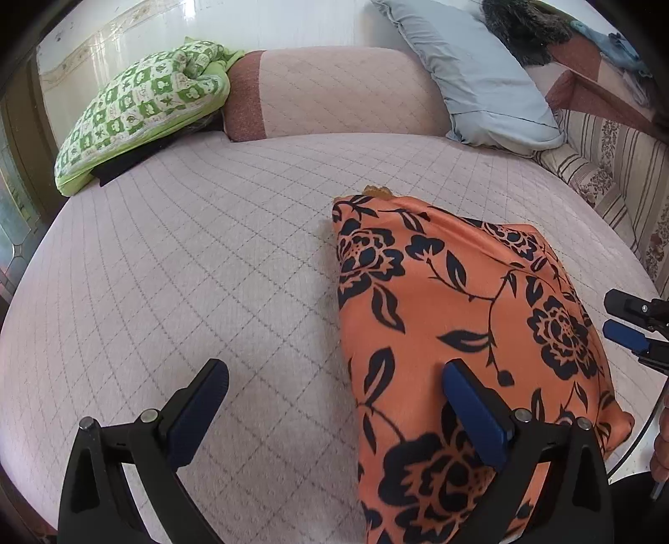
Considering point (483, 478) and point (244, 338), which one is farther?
point (244, 338)

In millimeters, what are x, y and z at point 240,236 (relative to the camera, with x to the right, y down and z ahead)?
(-99, -54, 259)

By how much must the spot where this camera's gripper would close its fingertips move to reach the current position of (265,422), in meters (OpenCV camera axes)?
(-0.044, 0.053, 0.016)

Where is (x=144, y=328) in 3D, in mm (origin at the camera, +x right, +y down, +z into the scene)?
(-171, 37, 185)

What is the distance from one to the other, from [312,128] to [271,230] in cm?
33.1

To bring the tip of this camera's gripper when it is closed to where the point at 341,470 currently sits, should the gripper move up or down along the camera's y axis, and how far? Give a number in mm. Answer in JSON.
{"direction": "down", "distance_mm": 77}

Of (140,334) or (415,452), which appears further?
(140,334)

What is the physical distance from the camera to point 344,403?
15.7 centimetres

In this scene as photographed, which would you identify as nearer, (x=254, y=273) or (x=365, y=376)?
(x=365, y=376)

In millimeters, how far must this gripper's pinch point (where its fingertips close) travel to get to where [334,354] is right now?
51

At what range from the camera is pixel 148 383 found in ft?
0.507

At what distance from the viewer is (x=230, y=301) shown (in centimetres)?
20.6

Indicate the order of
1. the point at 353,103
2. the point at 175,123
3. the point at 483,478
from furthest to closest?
1. the point at 353,103
2. the point at 175,123
3. the point at 483,478

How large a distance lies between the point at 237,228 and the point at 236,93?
14.52 inches

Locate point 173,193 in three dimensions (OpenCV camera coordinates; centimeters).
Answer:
(-24.4, -14.1, 31.9)

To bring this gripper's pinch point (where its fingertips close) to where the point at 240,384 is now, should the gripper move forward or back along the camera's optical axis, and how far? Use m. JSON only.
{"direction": "forward", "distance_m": 0.032}

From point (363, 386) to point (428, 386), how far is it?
0.031m

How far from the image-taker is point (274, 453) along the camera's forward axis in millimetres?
134

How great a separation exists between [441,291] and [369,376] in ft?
0.239

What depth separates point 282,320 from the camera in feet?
0.644

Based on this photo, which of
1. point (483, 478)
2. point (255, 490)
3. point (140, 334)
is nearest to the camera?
point (483, 478)

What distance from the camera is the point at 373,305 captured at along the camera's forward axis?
0.464 feet

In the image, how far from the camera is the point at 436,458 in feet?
0.286

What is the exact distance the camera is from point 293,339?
0.610 feet

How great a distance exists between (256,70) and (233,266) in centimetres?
46.0

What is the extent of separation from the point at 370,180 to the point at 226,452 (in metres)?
0.350

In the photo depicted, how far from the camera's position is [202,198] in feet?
1.018
